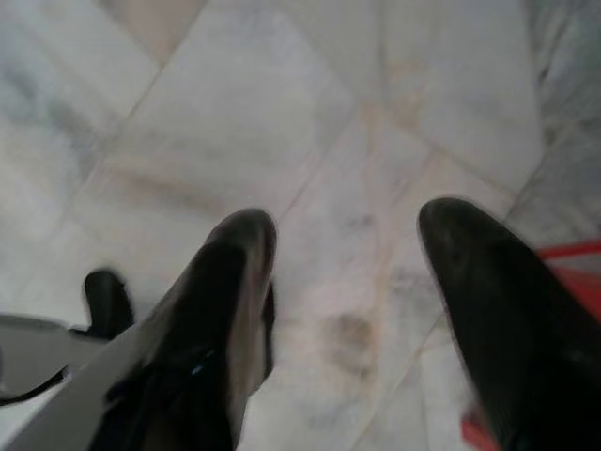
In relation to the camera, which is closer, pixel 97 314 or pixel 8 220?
pixel 97 314

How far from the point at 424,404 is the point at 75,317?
0.650m

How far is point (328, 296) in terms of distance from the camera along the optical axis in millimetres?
665

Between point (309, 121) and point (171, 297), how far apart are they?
2.013ft

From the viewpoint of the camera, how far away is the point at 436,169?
0.655m

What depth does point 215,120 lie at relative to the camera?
0.659 metres

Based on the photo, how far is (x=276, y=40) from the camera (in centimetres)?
65.5

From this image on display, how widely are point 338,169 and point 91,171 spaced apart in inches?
17.16

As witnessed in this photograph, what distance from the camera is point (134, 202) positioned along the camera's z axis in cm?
66.3

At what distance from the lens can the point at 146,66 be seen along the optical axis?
65.8 centimetres

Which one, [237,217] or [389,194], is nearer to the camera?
[237,217]

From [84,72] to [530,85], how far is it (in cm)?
78.6

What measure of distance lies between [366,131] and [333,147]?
0.211 feet

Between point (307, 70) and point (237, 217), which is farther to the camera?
point (307, 70)

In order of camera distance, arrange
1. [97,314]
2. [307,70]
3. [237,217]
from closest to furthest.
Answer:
[237,217] → [97,314] → [307,70]

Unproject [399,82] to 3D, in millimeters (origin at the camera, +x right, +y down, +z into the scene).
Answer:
(175, -237, 654)

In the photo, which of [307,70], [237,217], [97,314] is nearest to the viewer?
[237,217]

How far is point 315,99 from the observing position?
0.656 meters

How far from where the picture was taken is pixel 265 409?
0.673 metres

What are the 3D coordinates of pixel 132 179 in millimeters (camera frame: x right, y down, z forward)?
(-294, -67, 662)

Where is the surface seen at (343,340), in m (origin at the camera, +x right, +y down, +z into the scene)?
(0.078, 0.218, 0.667)

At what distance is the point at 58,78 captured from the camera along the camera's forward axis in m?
0.661

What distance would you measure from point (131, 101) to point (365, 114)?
0.411 m
